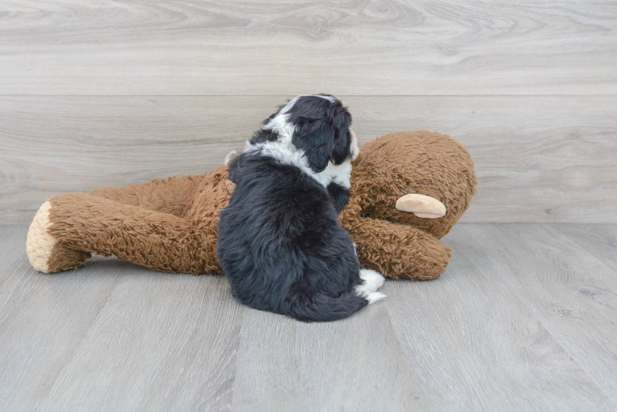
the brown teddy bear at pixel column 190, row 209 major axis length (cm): 60.9
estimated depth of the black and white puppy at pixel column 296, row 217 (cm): 89.8
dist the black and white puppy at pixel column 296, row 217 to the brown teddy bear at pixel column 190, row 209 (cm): 20.9
